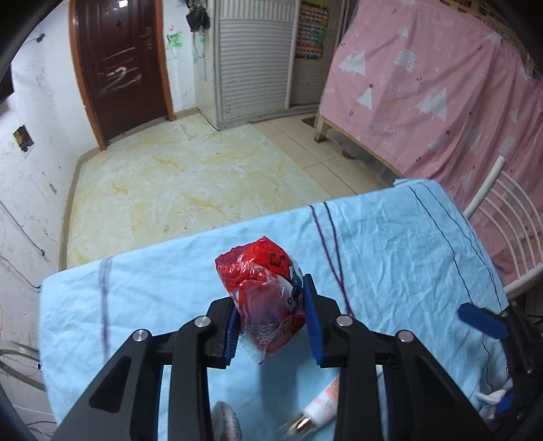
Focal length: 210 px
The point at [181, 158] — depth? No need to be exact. Roughly 1.5m.
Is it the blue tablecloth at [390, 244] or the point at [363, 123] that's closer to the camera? That would be the blue tablecloth at [390, 244].
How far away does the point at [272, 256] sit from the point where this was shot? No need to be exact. I'd say 0.1m.
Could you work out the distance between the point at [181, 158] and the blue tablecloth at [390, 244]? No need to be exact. About 1.6m.
